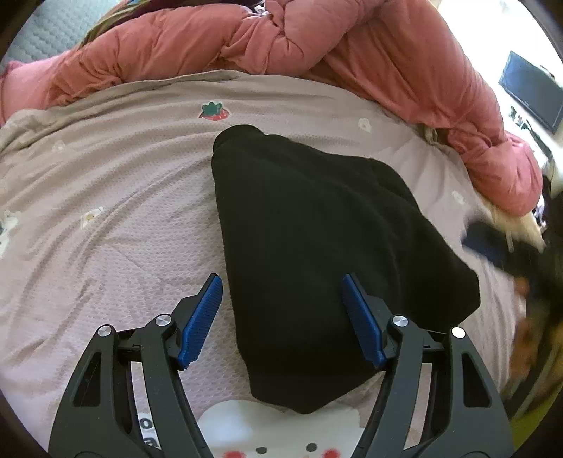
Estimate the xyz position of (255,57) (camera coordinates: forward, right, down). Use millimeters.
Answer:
(330, -49, -326)

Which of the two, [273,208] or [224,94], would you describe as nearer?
[273,208]

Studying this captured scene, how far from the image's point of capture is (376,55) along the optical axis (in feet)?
1.139

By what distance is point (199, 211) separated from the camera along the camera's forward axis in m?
0.202

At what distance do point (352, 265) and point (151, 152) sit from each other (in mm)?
254

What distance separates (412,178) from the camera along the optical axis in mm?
310

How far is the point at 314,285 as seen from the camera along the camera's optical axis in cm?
11.7

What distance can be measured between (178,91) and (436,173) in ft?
1.725

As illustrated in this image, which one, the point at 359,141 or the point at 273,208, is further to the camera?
the point at 359,141

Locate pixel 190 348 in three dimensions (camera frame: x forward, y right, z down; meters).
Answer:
(0.066, -0.033, 0.046)

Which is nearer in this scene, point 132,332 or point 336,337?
point 132,332

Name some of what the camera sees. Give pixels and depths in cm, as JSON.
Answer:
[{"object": "pink quilt", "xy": [316, 41], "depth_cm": 31.2}, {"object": "bedspread", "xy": [106, 211], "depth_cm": 17.8}, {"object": "black garment", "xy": [316, 247], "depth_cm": 13.2}]

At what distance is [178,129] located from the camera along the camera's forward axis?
0.257 meters

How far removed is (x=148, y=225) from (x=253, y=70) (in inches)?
14.17

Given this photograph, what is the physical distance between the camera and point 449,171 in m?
0.372

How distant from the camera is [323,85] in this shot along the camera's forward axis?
393mm

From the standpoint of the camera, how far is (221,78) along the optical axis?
34.6cm

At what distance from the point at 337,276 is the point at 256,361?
0.221ft
